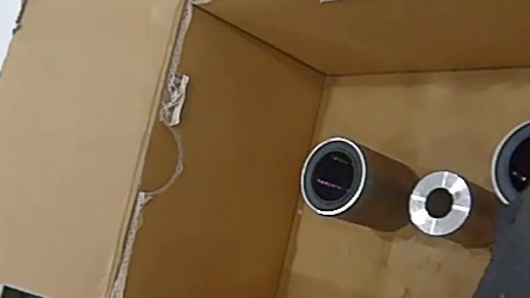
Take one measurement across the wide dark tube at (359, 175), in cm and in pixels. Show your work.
True size ~ 4.8 cm
Opposite edges: (348, 221), (367, 147)
Size in the image = sqrt((367 - 348)**2 + (221 - 147)**2) = 76 px
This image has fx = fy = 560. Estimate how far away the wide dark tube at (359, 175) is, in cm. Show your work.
Distance = focal length * true size / size in the image = 560 * 4.8 / 76 = 35.4 cm
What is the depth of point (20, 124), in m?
0.392
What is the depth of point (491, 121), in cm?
36.1
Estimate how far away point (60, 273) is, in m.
0.378
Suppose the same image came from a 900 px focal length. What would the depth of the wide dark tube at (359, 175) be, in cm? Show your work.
Distance = focal length * true size / size in the image = 900 * 4.8 / 76 = 56.8 cm
